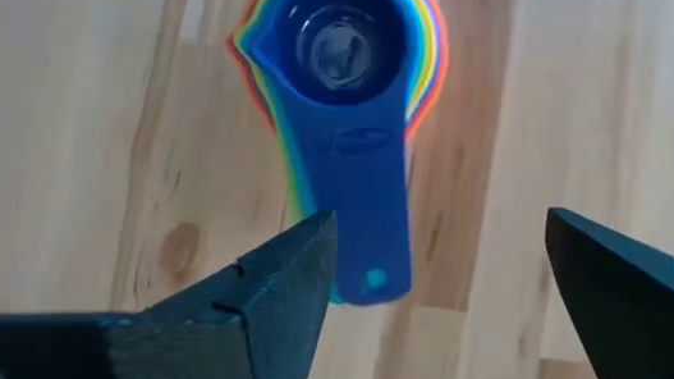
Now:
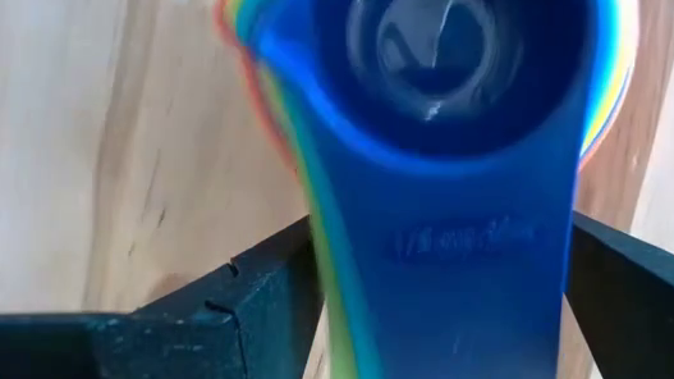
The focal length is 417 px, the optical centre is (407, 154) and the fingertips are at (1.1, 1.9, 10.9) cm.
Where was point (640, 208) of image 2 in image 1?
[494, 163]
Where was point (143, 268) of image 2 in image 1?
[164, 218]
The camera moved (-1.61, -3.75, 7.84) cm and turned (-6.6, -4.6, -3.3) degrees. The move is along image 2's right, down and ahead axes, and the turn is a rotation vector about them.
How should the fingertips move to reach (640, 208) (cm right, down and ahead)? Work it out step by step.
Match in image 1: (494, 163)
Lens distortion: small
Without the rotation = (494, 163) rotated by (6.6, 4.6, 3.3) degrees = (531, 121)
Shift in x = 531 − 640 = -109 px
Pixels from centre = 531 − 407 = 124 px
Depth = (focal length × move right − pixels from centre × move ahead) / shift = (417 × (-1.61) − 124 × 7.84) / (-109) = (-671.37 − 972.16) / (-109) = -1643.53 / (-109) = 15.1 cm
Right of the camera = (x − centre x) × depth / focal length = (640 − 407) × 15.1 / 417 = 8.4 cm
Down from the camera = (y − centre y) × depth / focal length = (208 − 154) × 15.1 / 417 = 2.0 cm
Offset = (right, down, depth) − fingertips = (8.4, 2.0, 15.1) − (1.1, 1.9, 10.9) = (7.3, 0.1, 4.2) cm
Would closing now pinch that exact spot? no
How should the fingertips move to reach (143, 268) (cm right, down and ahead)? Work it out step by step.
Match in image 1: (164, 218)
Lens distortion: small
Without the rotation = (164, 218) rotated by (6.6, 4.6, 3.3) degrees = (207, 155)
Shift in y = 155 − 268 = -113 px
Pixels from centre = 155 − 154 = 1 px
Depth = (focal length × move down − pixels from centre × move ahead) / shift = (417 × (-3.75) − 1 × 7.84) / (-113) = (-1563.75 − 7.84) / (-113) = -1571.59 / (-113) = 13.9 cm
Right of the camera = (x − centre x) × depth / focal length = (143 − 407) × 13.9 / 417 = -8.8 cm
Down from the camera = (y − centre y) × depth / focal length = (268 − 154) × 13.9 / 417 = 3.8 cm
Offset = (right, down, depth) − fingertips = (-8.8, 3.8, 13.9) − (1.1, 1.9, 10.9) = (-9.9, 1.9, 3.0) cm
Would closing now pinch that exact spot? no
